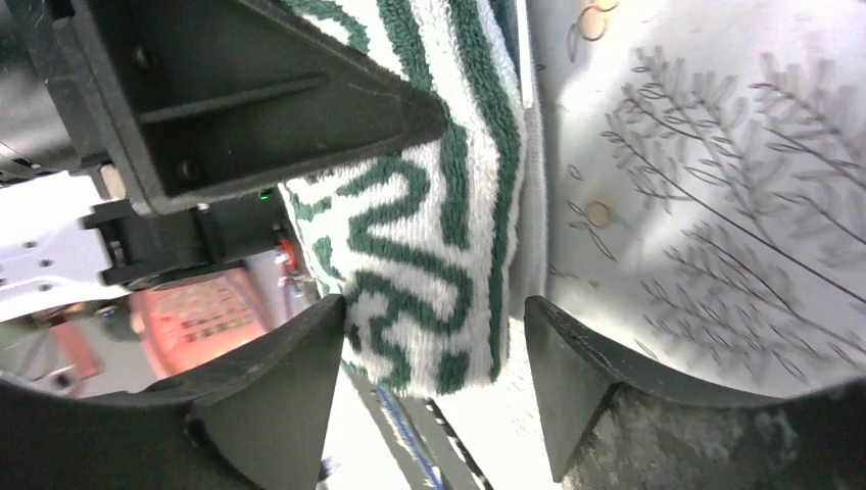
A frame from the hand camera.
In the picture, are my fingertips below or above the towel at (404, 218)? Below.
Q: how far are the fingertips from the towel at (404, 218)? 0.034 meters.
